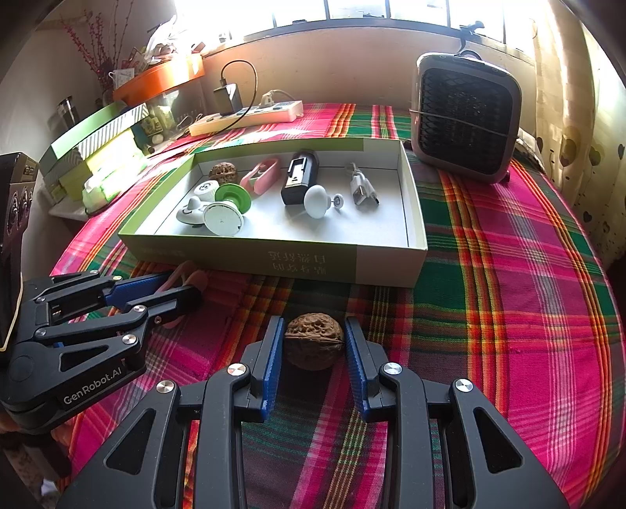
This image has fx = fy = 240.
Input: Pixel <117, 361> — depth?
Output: It's 70 mm away.
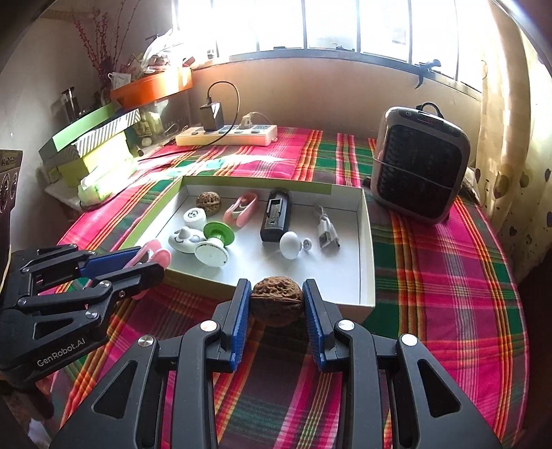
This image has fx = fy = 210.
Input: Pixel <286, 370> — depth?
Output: It's 134 mm away.
